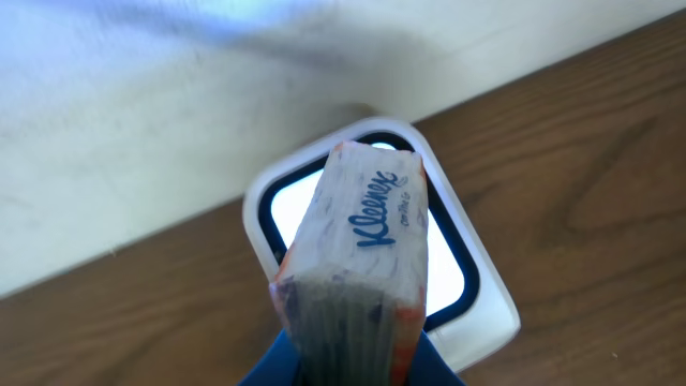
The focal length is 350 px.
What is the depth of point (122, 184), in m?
0.20
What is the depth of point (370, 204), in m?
0.07
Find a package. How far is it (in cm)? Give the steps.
Pixel: (348, 285)
Endpoints: (282, 263), (427, 263)
Apparent size = 427 - 282 = 145 px
Real size ≈ 2.6 cm
Depth = focal length * real size / apparent size = 350 * 2.6 / 145 = 6.3 cm
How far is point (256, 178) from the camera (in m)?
0.16
